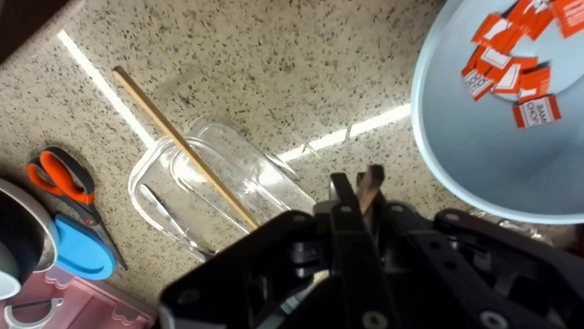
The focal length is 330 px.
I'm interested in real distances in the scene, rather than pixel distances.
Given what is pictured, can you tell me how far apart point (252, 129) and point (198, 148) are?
68mm

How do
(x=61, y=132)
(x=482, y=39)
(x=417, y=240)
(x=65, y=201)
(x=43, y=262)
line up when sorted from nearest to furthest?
1. (x=417, y=240)
2. (x=482, y=39)
3. (x=61, y=132)
4. (x=65, y=201)
5. (x=43, y=262)

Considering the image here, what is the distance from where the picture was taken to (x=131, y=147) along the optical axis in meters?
0.370

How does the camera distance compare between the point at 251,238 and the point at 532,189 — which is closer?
the point at 251,238

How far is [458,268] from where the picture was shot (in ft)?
0.292

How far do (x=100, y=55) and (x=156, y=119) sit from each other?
126 mm

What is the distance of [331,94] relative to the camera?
0.959 ft

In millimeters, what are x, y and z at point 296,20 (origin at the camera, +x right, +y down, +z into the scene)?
(2, -115, 265)

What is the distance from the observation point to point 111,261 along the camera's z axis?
1.568 ft

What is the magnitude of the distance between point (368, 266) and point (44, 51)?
380mm

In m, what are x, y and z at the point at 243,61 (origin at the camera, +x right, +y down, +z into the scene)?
(-0.044, -0.091, 0.292)

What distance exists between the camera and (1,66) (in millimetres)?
347

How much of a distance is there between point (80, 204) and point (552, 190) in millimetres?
493

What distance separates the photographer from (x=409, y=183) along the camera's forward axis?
32.5cm

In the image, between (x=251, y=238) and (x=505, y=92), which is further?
(x=505, y=92)

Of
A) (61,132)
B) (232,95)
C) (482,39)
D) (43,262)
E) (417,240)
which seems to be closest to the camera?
(417,240)

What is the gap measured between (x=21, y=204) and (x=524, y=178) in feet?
1.775

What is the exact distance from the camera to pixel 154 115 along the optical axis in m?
0.247

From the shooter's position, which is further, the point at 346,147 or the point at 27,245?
the point at 27,245

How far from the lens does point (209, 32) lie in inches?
11.17

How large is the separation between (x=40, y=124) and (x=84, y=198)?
0.322ft

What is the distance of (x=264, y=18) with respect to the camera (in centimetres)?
26.9

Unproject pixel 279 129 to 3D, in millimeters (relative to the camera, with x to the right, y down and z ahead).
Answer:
(-14, -35, 321)
